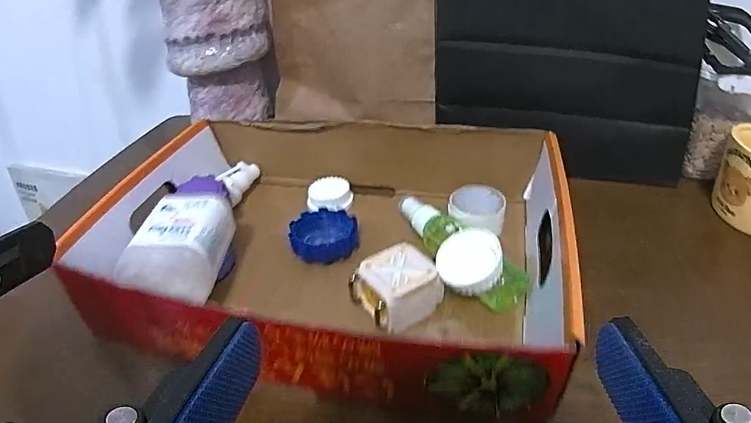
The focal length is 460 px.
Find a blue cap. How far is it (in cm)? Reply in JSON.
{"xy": [320, 236], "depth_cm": 33.5}
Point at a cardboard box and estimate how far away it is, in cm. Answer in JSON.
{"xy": [471, 359], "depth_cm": 19.1}
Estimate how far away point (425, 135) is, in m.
0.384
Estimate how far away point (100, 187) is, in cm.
44.5
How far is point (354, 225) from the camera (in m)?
0.343
